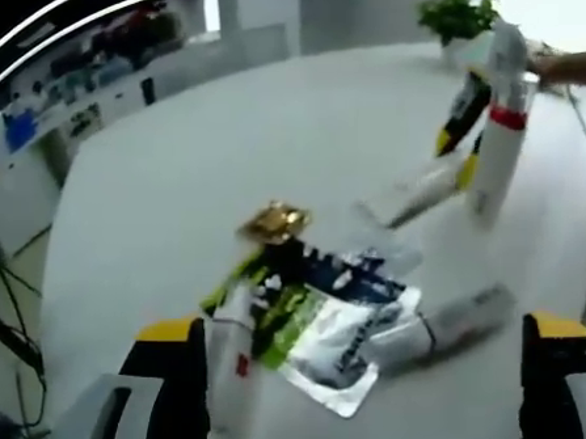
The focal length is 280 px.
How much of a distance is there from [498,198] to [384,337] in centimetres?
18.1

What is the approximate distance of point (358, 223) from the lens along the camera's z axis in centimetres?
28.6

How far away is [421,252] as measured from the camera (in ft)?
0.796

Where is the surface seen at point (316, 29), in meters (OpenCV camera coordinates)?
(0.168, -2.258, 2.771)

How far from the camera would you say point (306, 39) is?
2.968 metres

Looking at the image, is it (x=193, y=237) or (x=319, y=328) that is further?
(x=193, y=237)

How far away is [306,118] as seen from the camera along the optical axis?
0.512 meters

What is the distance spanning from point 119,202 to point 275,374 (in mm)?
372

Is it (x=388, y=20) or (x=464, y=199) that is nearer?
(x=464, y=199)

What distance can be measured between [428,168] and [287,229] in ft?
0.614

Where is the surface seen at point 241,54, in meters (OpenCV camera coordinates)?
(-0.401, -1.089, 1.629)

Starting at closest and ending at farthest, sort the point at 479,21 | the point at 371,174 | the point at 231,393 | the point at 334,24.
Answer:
the point at 231,393 < the point at 371,174 < the point at 479,21 < the point at 334,24

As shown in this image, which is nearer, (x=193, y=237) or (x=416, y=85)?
(x=193, y=237)

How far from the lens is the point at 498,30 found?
166mm

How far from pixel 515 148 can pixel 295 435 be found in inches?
11.51

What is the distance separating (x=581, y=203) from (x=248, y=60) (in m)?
1.949

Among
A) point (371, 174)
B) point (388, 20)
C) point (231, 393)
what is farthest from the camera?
point (388, 20)

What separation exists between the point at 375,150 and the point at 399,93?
302mm

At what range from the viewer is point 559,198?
248 millimetres

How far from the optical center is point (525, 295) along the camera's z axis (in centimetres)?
17.8

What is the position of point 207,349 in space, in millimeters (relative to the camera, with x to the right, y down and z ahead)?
(-65, 91, 178)

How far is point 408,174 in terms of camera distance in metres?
0.322

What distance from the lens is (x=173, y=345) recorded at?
87 mm
